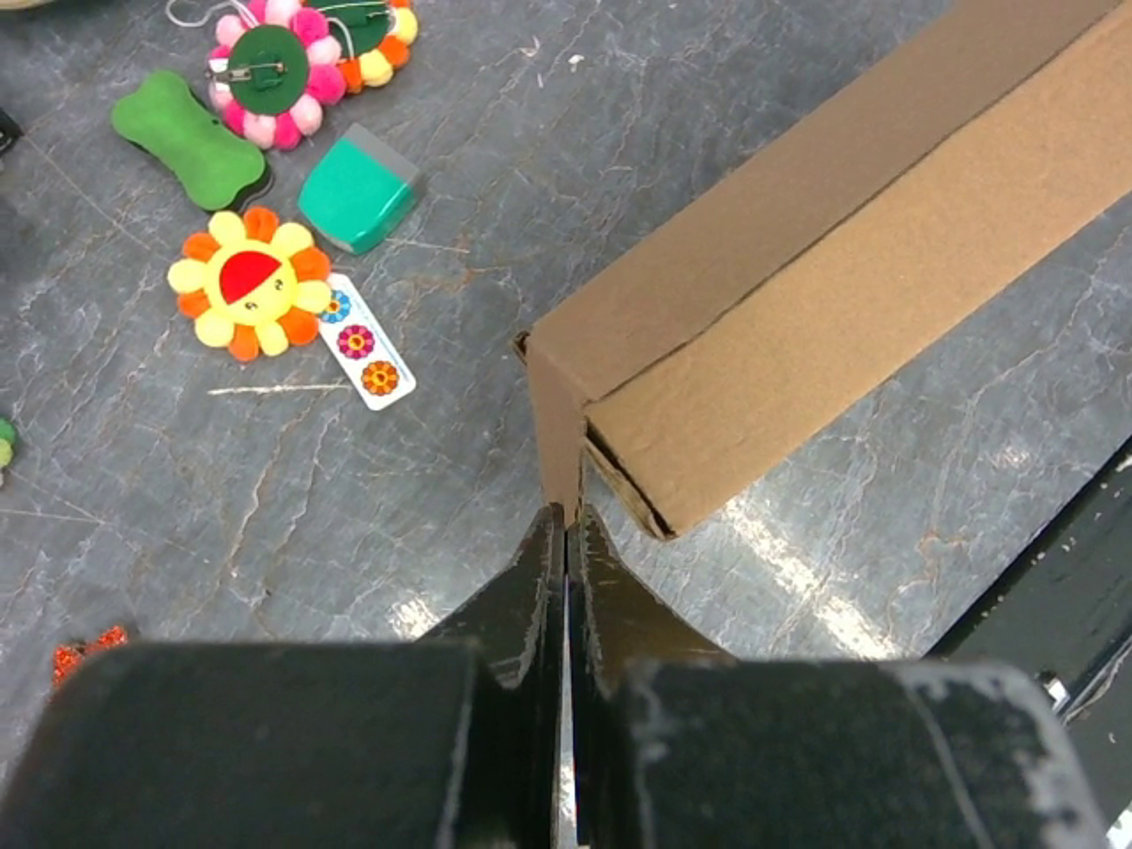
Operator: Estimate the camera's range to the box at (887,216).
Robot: 14.7 cm.
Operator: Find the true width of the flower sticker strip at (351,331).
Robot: 2.5 cm.
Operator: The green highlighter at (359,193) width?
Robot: 4.6 cm.
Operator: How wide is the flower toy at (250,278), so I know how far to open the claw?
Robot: 6.4 cm.
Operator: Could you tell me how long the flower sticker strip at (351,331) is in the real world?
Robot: 5.9 cm.
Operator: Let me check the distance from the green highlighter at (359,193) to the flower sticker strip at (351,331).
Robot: 6.5 cm.
